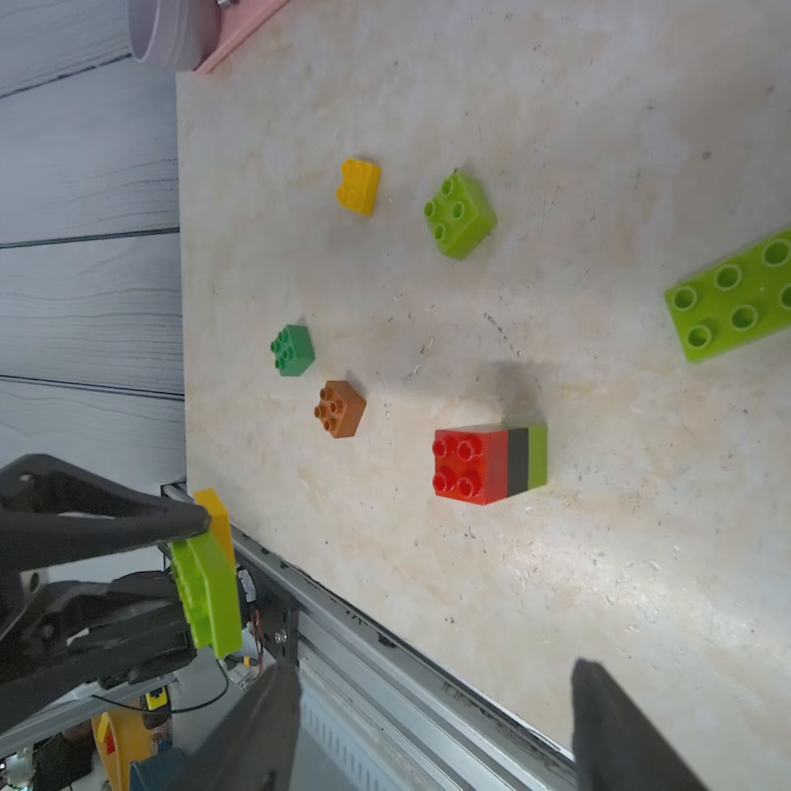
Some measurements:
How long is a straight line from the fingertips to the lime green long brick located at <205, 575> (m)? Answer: 0.097 m
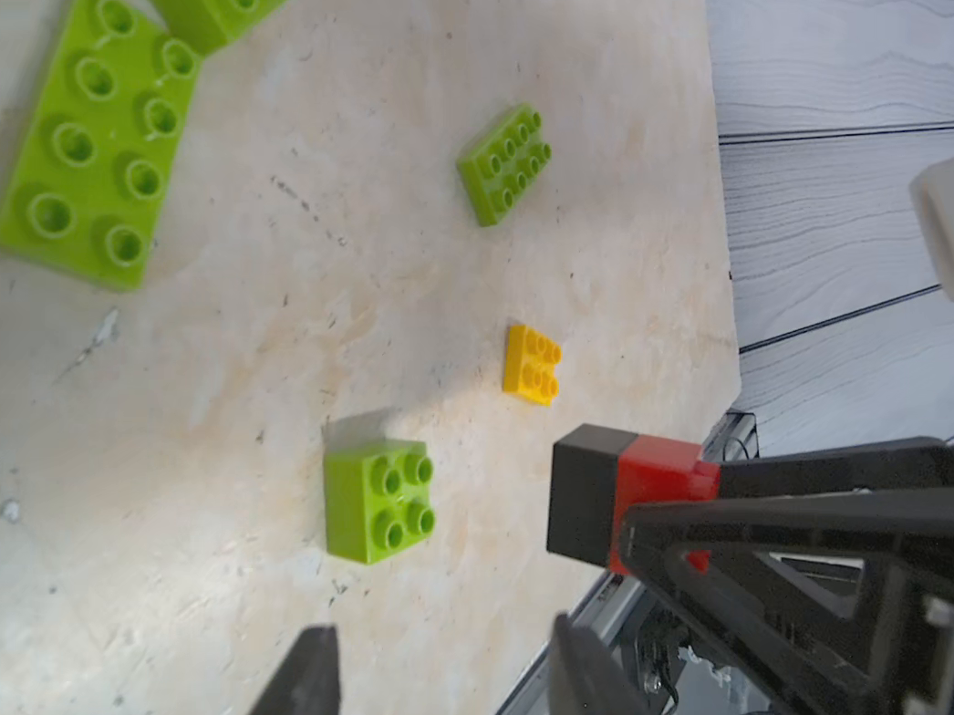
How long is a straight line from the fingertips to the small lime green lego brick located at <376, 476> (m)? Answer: 0.099 m
